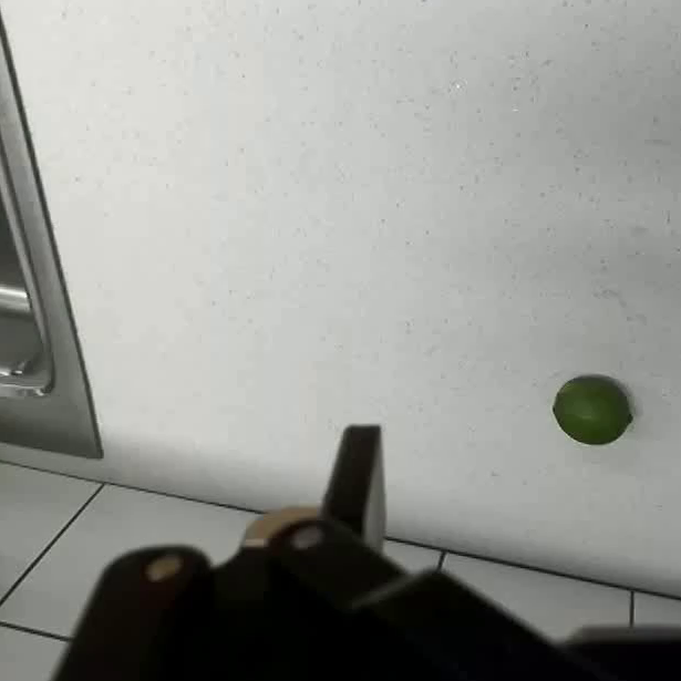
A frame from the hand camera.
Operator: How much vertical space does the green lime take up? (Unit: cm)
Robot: 5.2
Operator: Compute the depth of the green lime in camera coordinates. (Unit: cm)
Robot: 68.5
